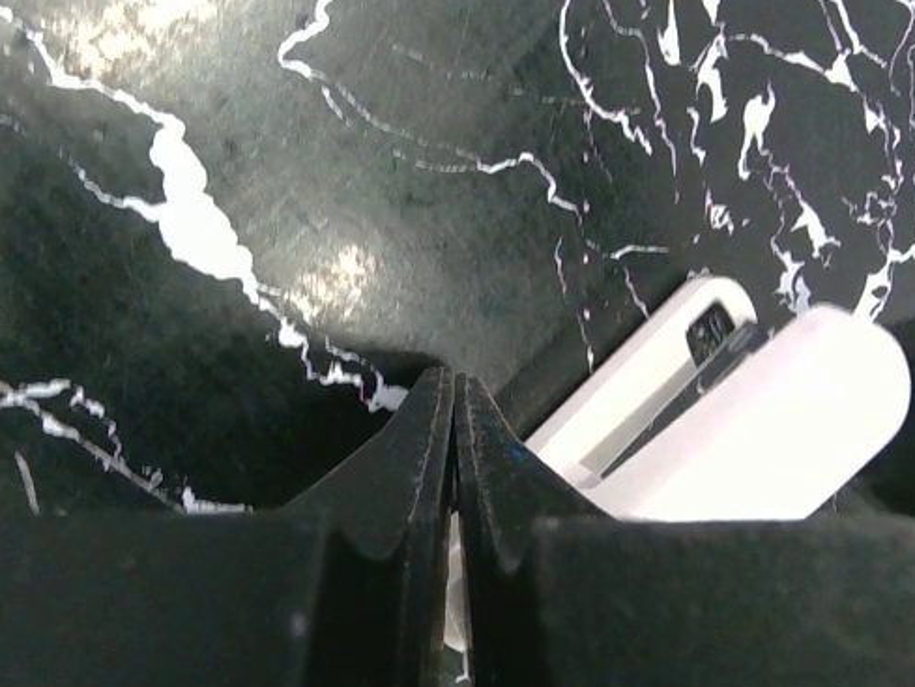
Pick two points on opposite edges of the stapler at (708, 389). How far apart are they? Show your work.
True size ≈ 5.2 cm
Edge pixels: (644, 325), (823, 504)
Size in the image = sqrt((823 - 644)^2 + (504 - 325)^2) = 253 px
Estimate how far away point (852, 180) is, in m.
0.207
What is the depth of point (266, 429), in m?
0.136
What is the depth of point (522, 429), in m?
0.165
